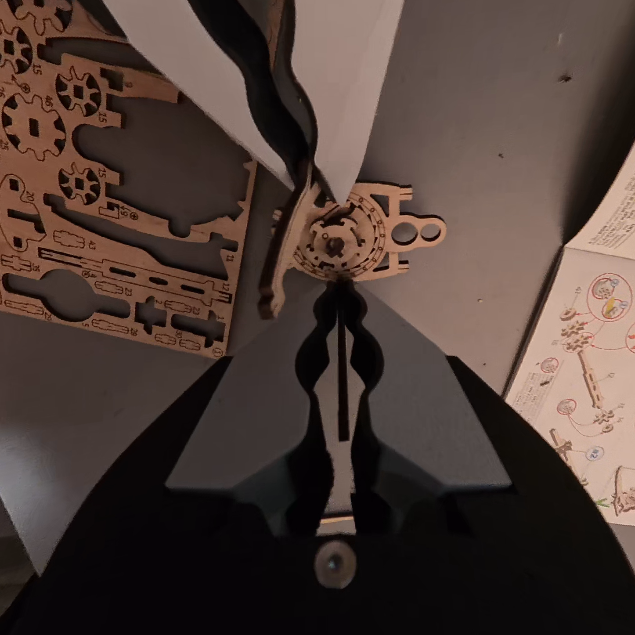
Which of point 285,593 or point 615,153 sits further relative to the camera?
point 615,153

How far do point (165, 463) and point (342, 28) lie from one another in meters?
0.092

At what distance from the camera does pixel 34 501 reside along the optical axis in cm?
22.1

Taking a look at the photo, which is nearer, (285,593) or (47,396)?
(285,593)

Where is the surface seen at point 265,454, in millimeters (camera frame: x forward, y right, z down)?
(71, -10, 27)

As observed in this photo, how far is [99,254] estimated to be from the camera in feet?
0.531

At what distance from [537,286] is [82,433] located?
24.5 centimetres

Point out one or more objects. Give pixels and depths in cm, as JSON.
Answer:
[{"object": "round geared assembly", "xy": [349, 243], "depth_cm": 13.7}]

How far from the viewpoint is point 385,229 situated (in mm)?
136

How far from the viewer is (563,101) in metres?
0.130

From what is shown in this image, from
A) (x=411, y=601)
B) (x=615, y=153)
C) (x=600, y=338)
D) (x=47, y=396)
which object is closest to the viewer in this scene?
(x=411, y=601)

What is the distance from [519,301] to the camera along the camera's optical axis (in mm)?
160

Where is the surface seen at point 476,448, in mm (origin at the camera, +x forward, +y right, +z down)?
(69, 32, 26)

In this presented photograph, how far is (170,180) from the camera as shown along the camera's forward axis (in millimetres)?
150

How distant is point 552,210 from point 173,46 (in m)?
0.147

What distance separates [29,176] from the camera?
152mm

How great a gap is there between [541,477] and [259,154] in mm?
101

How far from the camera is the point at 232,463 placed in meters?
0.070
